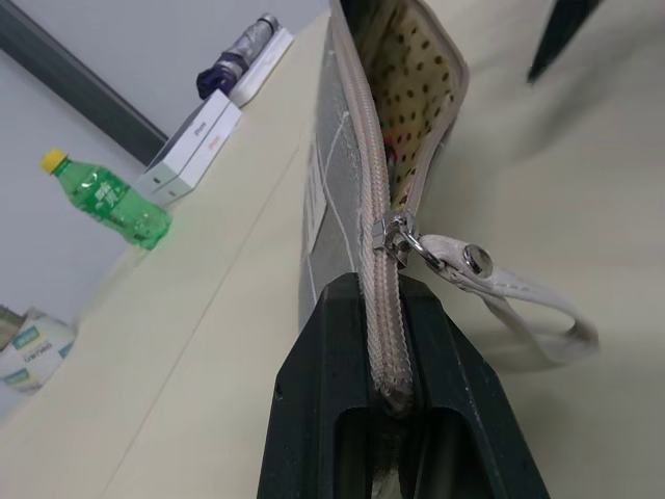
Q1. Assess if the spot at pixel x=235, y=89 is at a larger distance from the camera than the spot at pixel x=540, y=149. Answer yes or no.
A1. Yes

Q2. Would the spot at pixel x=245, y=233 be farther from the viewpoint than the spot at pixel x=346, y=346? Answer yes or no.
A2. Yes

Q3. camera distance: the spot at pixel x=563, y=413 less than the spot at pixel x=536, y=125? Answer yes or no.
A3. Yes

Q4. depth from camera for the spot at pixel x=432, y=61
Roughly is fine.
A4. 13 cm

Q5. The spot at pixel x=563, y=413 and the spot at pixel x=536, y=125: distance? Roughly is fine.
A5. 13 cm

